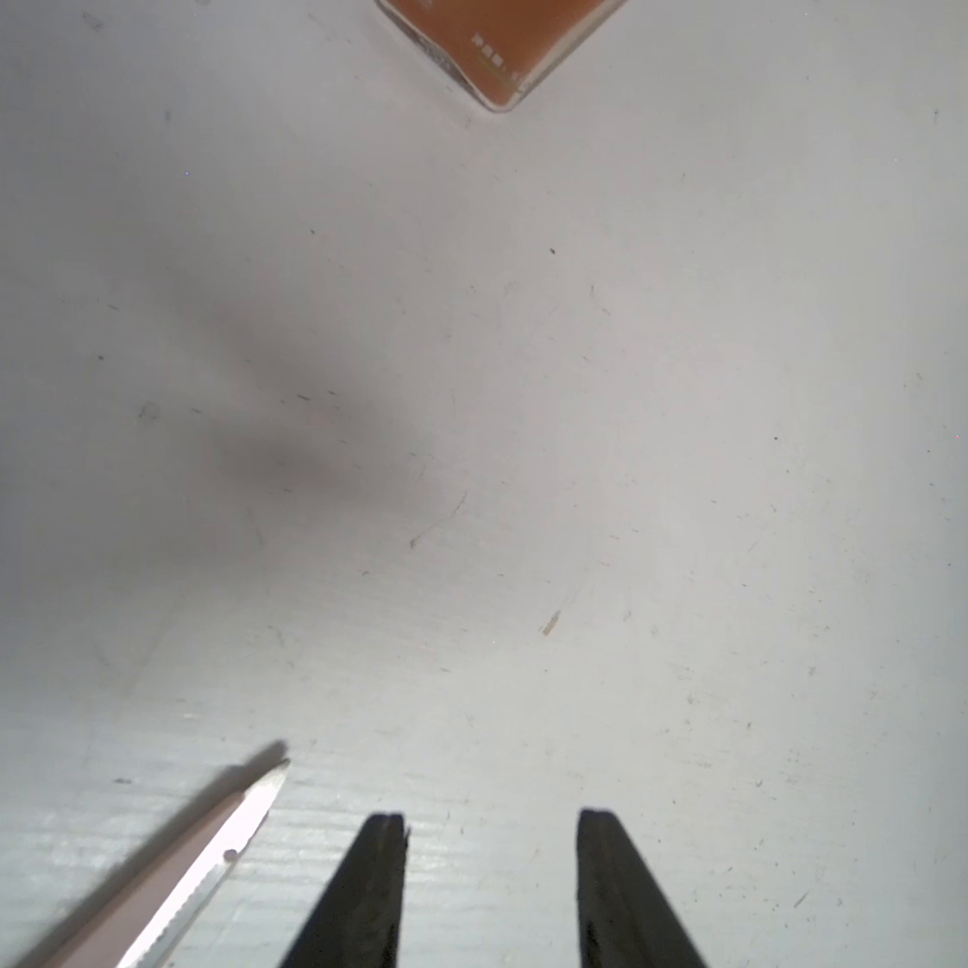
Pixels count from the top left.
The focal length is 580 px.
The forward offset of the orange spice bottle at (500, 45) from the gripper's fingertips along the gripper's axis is 9.8 centimetres.
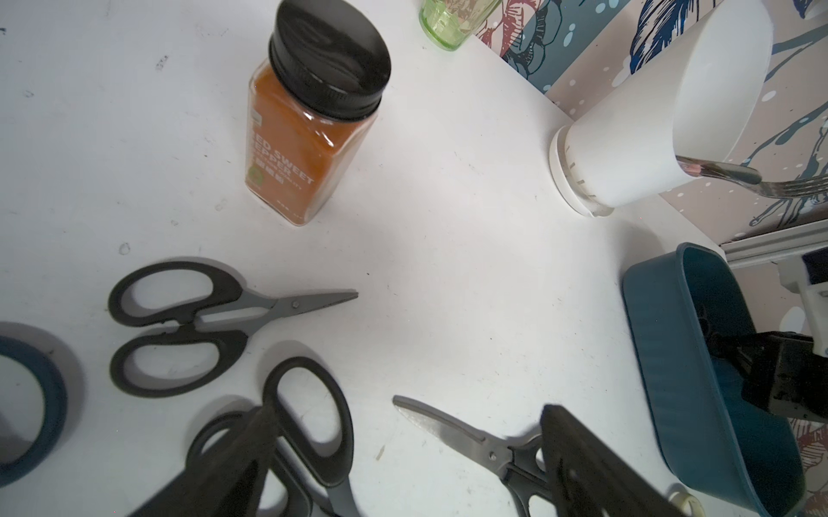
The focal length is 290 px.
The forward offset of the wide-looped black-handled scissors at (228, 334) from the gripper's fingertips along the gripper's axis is 5.3 centimetres.
